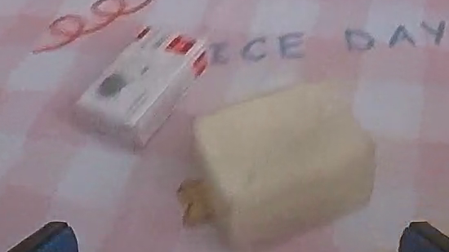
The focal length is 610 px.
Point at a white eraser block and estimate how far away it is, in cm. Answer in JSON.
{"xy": [288, 162], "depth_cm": 18.9}
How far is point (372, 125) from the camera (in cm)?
23.3
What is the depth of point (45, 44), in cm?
28.9
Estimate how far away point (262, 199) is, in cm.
18.3
